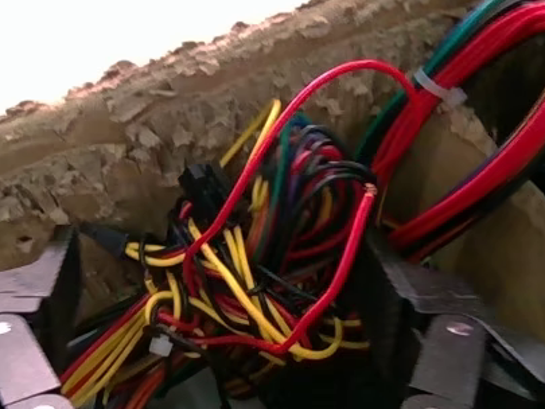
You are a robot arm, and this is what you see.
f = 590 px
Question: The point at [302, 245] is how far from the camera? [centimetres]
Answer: roughly 18.0 cm

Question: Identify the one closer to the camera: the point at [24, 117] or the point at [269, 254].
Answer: the point at [24, 117]

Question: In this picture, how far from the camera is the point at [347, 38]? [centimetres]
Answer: roughly 17.1 cm

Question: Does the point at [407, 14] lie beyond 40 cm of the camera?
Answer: no

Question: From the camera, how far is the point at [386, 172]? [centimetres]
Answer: roughly 18.5 cm

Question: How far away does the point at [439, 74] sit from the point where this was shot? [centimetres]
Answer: roughly 17.2 cm

